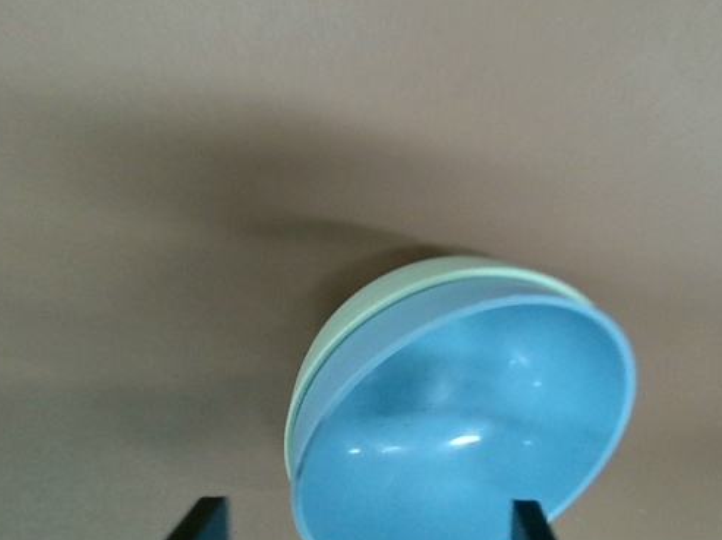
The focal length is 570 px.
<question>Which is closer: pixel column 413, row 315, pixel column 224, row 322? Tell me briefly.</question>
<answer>Pixel column 413, row 315.</answer>
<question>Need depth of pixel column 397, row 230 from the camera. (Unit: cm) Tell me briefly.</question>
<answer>22.6 centimeters from the camera.</answer>
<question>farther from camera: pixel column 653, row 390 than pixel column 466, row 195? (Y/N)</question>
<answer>Y</answer>
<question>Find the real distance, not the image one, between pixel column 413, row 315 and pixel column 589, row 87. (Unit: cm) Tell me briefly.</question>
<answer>My estimate is 11.3 centimeters.</answer>
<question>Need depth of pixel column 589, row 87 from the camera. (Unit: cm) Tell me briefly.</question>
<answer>It's about 21.6 centimeters away.</answer>
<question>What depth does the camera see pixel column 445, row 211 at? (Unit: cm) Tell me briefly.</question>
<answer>Around 22.6 centimeters.</answer>
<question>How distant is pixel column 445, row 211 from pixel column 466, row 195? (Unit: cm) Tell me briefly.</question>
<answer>Just about 1.0 centimeters.</answer>
